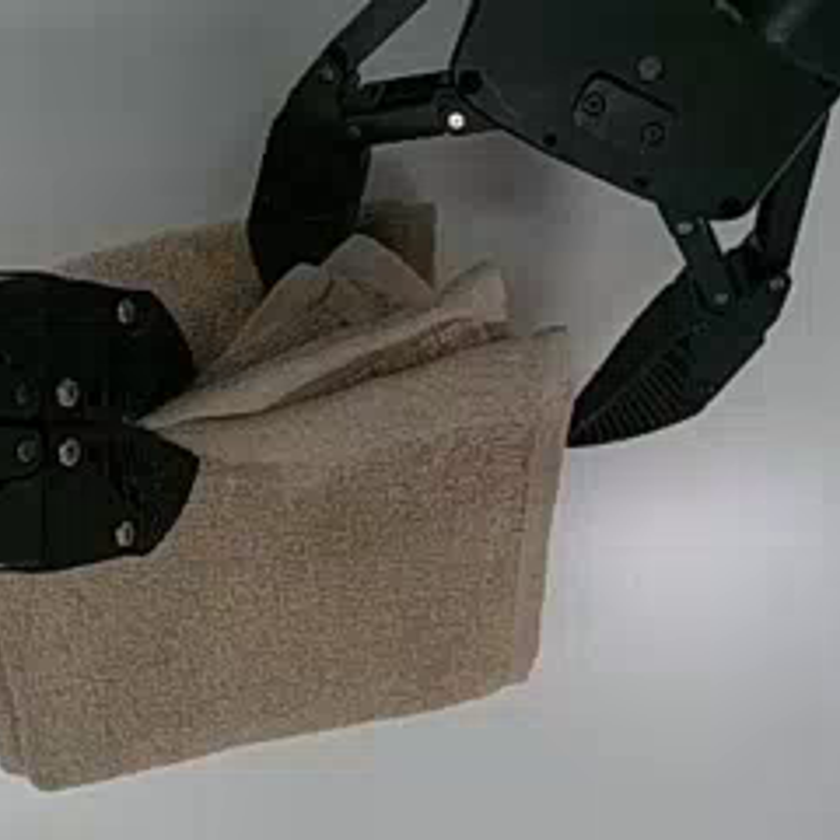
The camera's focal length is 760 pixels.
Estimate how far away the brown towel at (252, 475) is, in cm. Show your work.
Actual size ≈ 17.4 cm
Endpoints: (201, 233), (307, 729)
Size in the image = √((307 - 201)² + (729 - 233)²) = 507 px
Depth = focal length · actual size / size in the image = 760 · 17.4 / 507 = 26.1 cm
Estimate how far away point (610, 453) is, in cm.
32.2
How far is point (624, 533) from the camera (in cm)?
34.1
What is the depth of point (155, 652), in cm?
24.1
